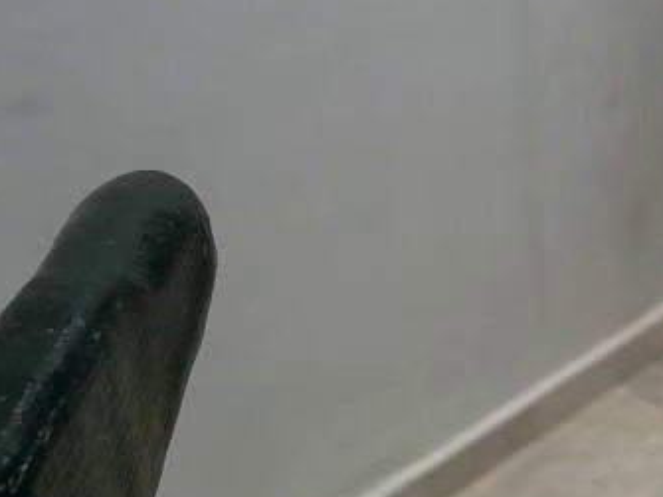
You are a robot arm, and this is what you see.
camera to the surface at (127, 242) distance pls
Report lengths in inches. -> 3.3 in.
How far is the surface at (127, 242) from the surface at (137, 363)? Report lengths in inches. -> 0.5 in.
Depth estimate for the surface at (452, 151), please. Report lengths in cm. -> 81.9 cm.
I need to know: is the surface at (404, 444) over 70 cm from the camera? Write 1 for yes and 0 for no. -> 1
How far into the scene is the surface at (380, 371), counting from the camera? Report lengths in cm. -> 89.4 cm.
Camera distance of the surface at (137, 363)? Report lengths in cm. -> 7.7 cm.
